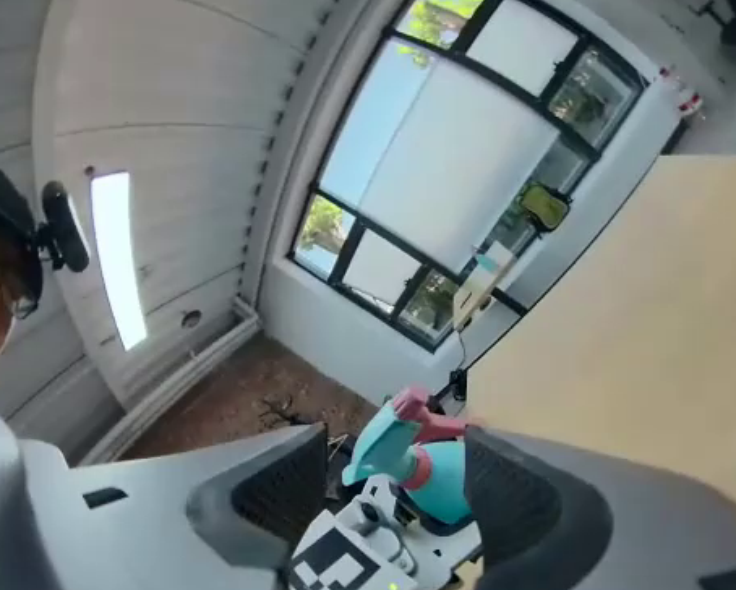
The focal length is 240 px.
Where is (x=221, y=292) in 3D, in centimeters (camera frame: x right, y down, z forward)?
(-173.2, -4.1, 271.5)

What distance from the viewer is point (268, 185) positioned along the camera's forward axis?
2.28 m

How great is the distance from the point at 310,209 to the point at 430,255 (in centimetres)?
143.0

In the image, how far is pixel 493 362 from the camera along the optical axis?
0.78 metres

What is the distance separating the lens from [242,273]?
291.2 cm

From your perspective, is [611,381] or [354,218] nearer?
[611,381]

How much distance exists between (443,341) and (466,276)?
0.83 metres

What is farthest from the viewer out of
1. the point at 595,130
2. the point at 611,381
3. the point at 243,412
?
the point at 243,412

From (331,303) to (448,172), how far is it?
1813mm

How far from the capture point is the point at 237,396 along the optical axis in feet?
8.35

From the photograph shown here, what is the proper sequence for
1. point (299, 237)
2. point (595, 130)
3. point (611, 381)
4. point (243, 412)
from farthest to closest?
point (299, 237) → point (243, 412) → point (595, 130) → point (611, 381)

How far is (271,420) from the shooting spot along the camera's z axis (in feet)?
8.21

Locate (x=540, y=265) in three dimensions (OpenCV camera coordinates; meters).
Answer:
(1.420, -0.265, 1.748)

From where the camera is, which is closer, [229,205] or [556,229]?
[556,229]

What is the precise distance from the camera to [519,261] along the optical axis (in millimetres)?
1952

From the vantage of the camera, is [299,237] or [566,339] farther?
[299,237]

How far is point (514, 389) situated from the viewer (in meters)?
0.58

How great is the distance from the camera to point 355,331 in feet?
9.19

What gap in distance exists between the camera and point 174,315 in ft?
7.00

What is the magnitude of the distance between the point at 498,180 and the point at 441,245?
806 mm

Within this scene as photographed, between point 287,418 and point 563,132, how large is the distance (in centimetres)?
367.3

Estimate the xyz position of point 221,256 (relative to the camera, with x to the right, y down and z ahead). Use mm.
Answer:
(-1538, -406, 2403)

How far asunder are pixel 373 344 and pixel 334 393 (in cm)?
92.9
